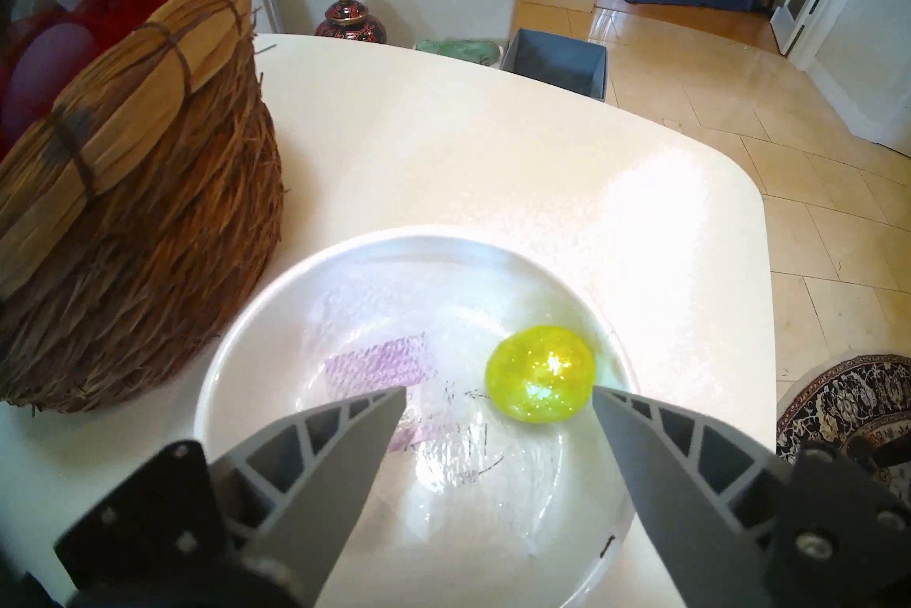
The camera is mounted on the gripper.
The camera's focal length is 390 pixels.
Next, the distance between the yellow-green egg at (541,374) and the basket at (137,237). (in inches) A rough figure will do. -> 5 inches
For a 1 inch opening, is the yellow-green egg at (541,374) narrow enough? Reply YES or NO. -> NO
